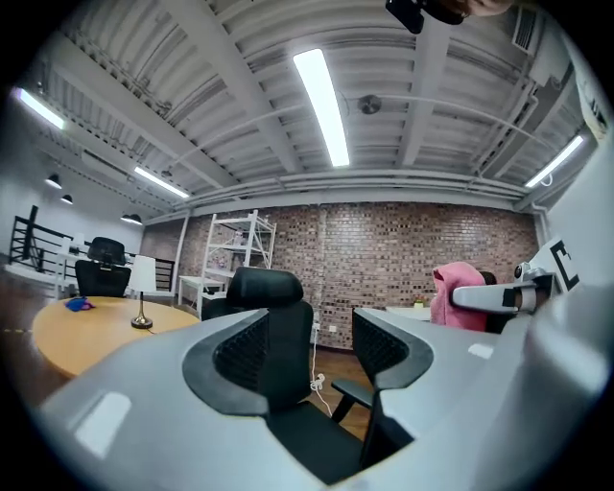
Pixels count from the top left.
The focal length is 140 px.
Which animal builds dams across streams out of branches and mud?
Beavers build dams out of branches and mud.
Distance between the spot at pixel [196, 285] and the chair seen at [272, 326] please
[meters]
~2.40 m
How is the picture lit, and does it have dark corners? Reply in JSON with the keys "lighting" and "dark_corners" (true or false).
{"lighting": "bright indoor ceiling lights", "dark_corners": true}
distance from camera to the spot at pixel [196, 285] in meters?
~2.11 m
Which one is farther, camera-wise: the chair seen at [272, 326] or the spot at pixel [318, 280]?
the spot at pixel [318, 280]
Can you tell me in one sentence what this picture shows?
It's a wide fisheye view of an office-like room with a brick wall, a black office chair, a round wooden table with a lamp, white shelving and long ceiling lights, with the gripper in the foreground.
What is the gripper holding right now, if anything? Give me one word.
Nothing
